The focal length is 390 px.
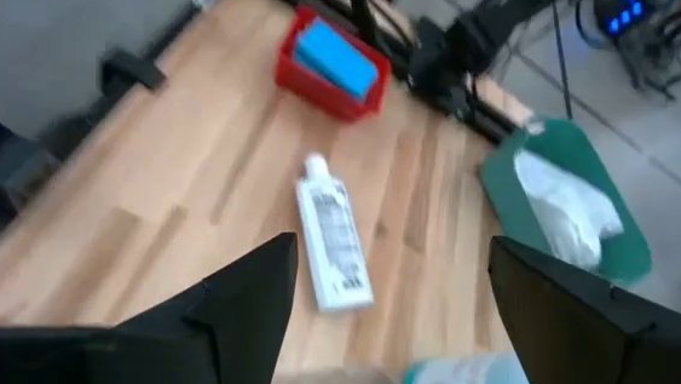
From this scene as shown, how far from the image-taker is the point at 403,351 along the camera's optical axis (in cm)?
45.6

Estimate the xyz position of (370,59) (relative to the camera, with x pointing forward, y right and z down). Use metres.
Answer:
(0.569, 0.045, -0.193)

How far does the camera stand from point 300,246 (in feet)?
1.47

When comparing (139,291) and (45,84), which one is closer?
(139,291)

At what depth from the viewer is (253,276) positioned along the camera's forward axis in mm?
79

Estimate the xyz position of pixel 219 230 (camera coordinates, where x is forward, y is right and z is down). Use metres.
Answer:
(0.411, -0.124, 0.040)

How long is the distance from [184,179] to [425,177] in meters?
0.34

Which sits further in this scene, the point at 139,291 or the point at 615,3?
the point at 615,3

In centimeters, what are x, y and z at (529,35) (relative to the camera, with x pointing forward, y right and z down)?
(326.1, 162.0, -133.8)

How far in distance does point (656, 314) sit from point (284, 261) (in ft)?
0.23

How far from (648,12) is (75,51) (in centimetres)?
531.9

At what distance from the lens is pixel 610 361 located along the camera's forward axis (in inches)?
2.38

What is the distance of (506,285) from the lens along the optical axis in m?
0.09

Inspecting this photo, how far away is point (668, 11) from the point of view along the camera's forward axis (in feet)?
13.62

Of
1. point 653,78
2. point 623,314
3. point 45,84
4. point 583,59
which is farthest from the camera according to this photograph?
point 653,78

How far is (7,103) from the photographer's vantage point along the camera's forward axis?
1153mm

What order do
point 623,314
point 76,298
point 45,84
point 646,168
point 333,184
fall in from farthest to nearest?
1. point 646,168
2. point 45,84
3. point 333,184
4. point 76,298
5. point 623,314

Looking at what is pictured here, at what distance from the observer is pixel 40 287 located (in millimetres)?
323

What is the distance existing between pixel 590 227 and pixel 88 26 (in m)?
1.60

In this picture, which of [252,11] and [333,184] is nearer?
[333,184]

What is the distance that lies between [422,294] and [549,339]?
443 mm

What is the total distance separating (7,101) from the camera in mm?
1155

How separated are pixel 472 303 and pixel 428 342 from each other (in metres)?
0.10
